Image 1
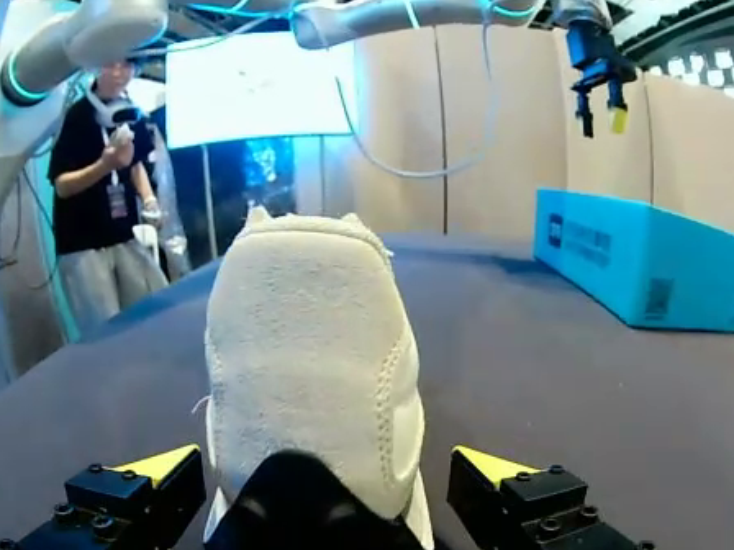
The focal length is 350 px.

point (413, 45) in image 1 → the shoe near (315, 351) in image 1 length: 210.4 cm
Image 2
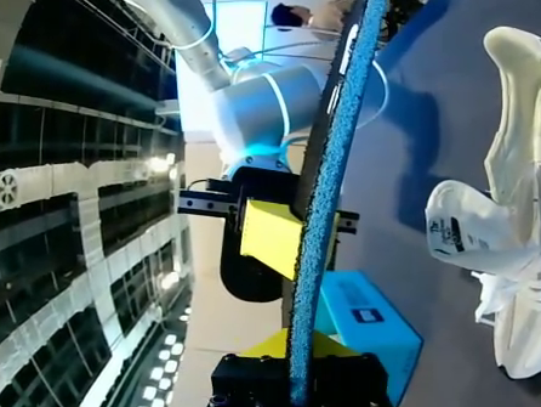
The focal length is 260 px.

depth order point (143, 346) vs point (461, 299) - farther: point (143, 346)
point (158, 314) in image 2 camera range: 612.7 cm
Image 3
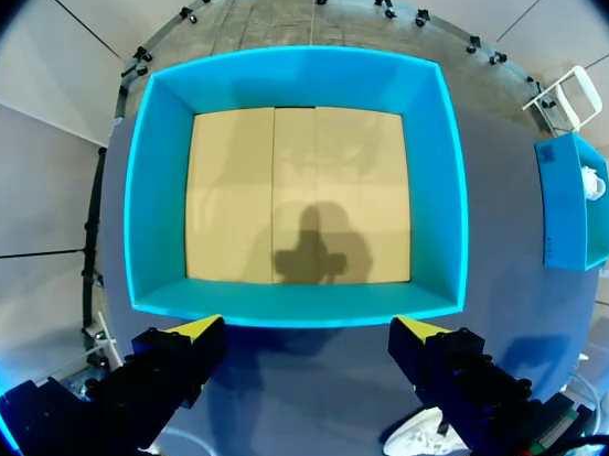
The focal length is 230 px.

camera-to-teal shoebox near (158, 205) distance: 26.9 cm
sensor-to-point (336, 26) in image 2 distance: 145.3 cm
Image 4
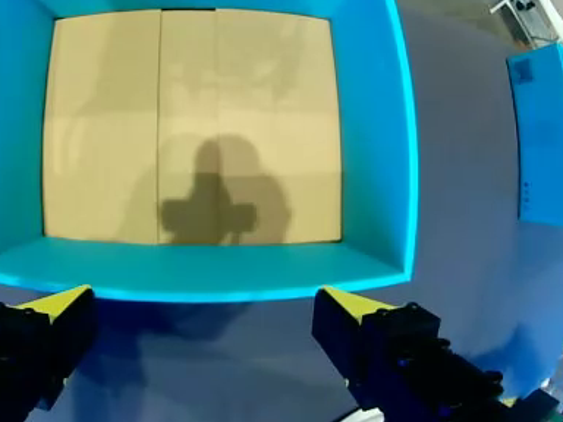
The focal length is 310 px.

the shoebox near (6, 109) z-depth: 19.6 cm
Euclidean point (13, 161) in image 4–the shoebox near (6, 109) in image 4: 5.6 cm
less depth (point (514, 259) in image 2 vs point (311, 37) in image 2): point (514, 259) in image 2
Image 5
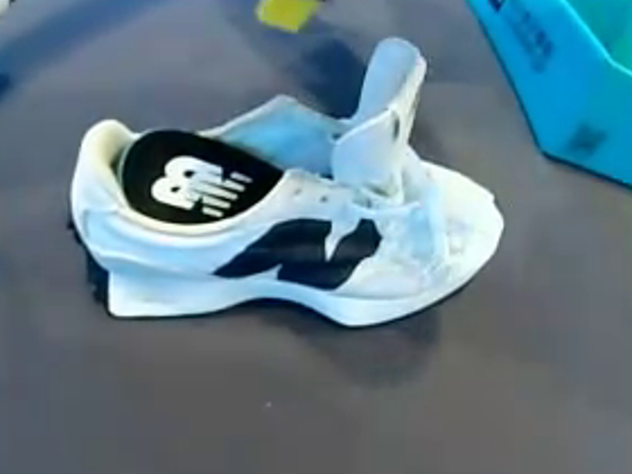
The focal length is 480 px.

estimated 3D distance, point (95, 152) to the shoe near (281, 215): 10.4 cm
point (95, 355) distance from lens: 27.3 cm
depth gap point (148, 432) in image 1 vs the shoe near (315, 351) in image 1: 9.4 cm
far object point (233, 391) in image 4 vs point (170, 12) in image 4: point (233, 391) in image 4
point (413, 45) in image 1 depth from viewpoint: 165.4 cm
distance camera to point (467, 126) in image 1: 169.7 cm
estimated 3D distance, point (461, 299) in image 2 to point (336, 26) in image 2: 184.0 cm
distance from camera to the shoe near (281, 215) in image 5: 25.0 cm
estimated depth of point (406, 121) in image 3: 32.2 cm
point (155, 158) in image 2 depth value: 627.5 cm
